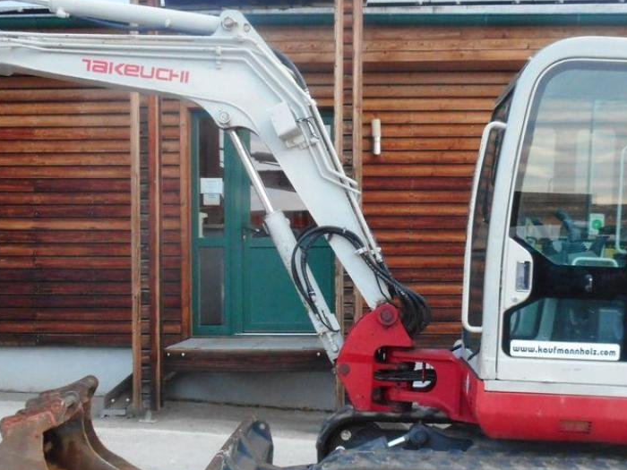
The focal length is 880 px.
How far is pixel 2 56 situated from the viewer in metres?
5.36

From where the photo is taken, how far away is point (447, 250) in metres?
8.96

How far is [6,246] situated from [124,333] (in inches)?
61.8

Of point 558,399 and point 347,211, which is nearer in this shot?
point 558,399

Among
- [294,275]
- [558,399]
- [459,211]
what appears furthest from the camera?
[459,211]

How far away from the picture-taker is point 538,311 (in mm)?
4318

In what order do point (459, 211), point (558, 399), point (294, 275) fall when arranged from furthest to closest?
point (459, 211) > point (294, 275) > point (558, 399)

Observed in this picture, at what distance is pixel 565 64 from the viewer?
172 inches

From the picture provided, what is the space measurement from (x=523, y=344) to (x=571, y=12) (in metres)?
5.37

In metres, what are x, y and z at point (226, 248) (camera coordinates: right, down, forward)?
(-0.91, 0.15, 9.27)

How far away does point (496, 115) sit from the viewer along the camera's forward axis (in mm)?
4915

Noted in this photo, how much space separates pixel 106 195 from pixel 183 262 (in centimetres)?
114

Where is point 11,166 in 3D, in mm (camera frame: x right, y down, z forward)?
(-3172, -717, 9401)

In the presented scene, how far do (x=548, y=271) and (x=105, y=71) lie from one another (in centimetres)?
282

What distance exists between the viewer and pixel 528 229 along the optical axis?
14.3ft

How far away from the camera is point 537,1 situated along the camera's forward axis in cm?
1091

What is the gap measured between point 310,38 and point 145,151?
202 centimetres

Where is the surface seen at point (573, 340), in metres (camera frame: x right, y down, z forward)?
(1.29, 0.52, 4.30)

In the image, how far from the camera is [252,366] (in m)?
8.28

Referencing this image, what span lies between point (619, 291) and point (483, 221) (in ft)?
3.03

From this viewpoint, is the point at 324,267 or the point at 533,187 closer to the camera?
the point at 533,187

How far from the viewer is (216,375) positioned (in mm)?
9010

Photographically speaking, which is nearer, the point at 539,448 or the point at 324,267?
the point at 539,448
